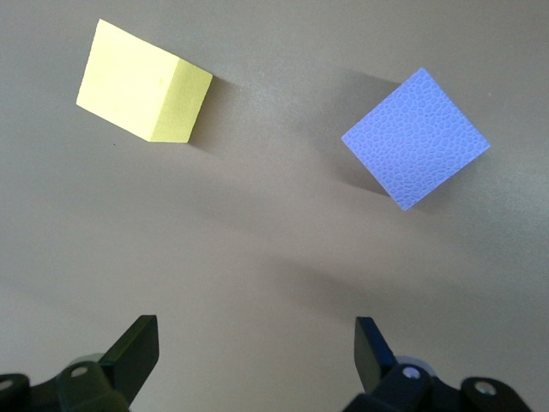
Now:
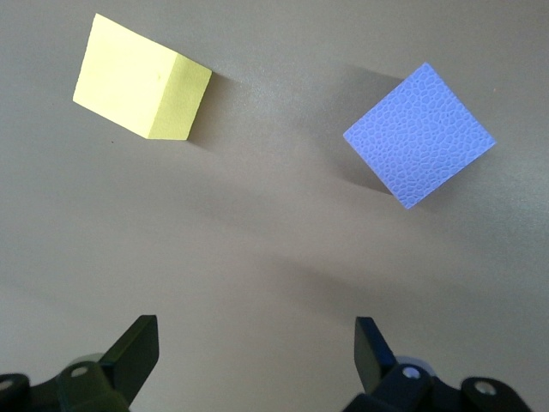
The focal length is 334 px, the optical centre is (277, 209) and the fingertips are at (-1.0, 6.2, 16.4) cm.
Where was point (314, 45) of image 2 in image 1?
[313, 49]
